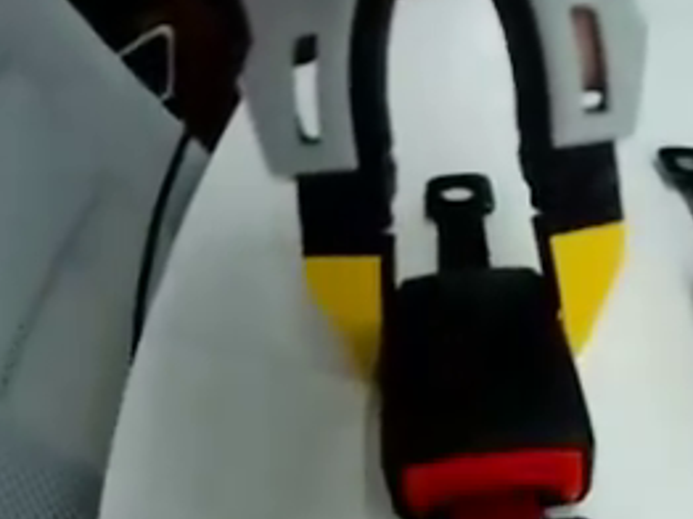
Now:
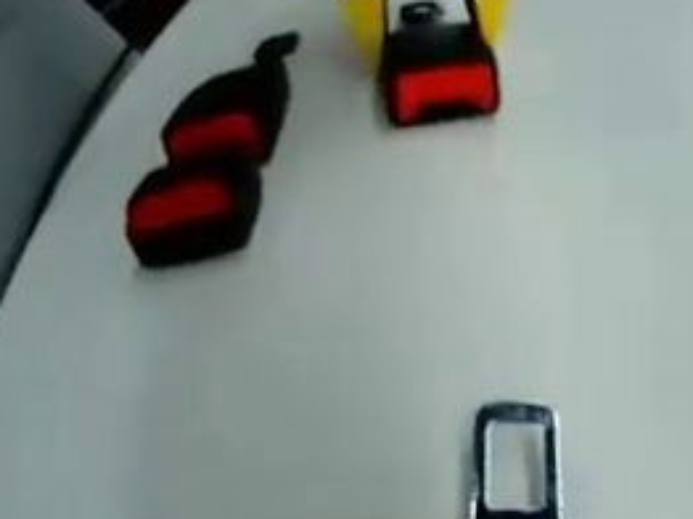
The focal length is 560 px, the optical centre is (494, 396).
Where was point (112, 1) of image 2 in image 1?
[134, 40]
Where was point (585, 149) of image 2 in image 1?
out of view
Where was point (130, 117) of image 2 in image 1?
[225, 293]
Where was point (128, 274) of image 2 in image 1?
out of view
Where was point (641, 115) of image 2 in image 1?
out of view
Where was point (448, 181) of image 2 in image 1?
out of view
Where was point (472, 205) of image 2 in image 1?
out of view
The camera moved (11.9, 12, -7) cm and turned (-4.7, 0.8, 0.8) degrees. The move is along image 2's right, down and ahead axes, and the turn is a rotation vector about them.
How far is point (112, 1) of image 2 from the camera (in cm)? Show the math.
Same point in image 1: (134, 40)
Lens distortion: too large to triangulate
Estimated depth ≈ 103.6 cm
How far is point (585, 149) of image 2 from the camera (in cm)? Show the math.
Same point in image 1: out of view, so can't triangulate
Estimated depth ≈ 22.2 cm
